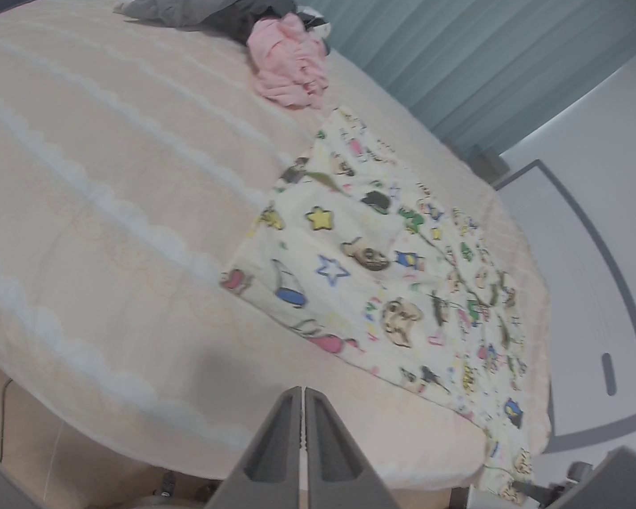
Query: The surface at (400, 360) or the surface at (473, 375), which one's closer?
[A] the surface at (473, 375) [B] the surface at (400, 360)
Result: B
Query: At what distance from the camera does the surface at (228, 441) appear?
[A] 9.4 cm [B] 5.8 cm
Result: A
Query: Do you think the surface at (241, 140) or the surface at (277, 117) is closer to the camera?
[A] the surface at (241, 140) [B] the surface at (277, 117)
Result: A
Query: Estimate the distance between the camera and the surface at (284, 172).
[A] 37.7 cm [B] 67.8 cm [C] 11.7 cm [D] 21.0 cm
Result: D
